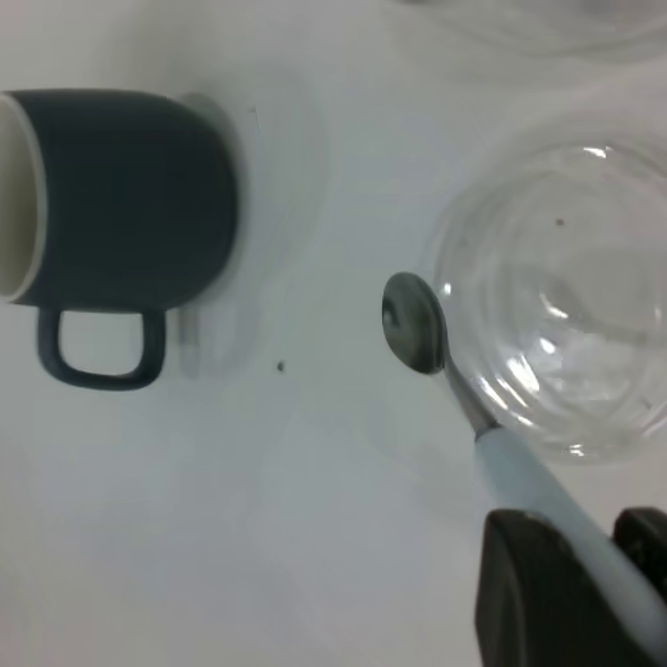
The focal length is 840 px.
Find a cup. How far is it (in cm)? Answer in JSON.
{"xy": [103, 191], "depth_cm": 30.3}
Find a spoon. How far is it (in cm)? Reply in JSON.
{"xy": [619, 580], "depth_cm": 12.1}
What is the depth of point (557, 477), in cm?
24.6
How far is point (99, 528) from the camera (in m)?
0.46
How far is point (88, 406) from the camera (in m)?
0.46
